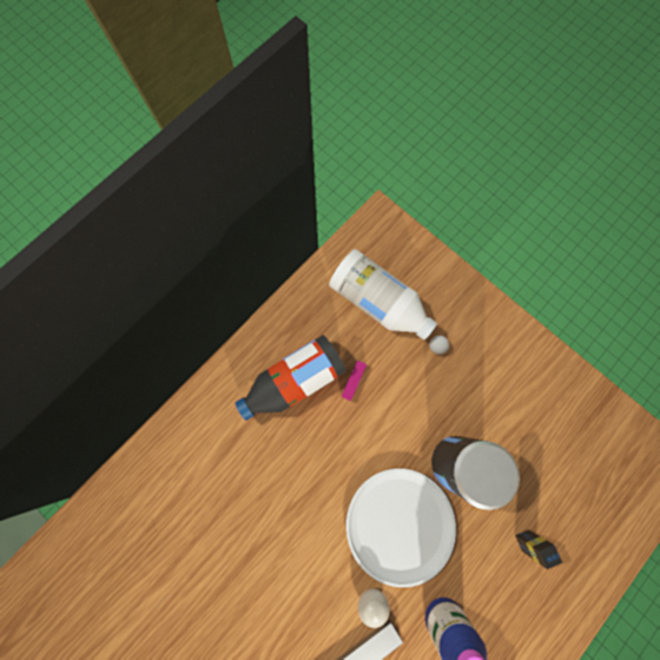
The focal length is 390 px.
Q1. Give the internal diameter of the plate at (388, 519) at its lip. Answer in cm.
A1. 13.9 cm

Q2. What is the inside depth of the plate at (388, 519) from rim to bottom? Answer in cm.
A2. 0.9 cm

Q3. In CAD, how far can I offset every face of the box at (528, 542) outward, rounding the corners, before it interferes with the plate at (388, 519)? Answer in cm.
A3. 8.3 cm

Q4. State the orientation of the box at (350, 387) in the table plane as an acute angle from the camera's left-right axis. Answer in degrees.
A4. 65 deg

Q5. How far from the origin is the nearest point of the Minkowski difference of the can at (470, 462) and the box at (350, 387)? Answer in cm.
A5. 13.4 cm

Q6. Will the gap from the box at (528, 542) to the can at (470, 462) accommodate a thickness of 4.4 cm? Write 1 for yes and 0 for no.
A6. 1

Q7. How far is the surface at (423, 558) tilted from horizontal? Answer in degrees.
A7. 1 deg

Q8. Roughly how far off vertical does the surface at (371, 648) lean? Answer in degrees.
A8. 89 deg

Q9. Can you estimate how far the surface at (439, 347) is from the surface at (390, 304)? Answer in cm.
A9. 9.7 cm

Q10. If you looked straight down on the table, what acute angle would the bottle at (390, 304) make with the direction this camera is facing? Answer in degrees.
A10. 55 deg

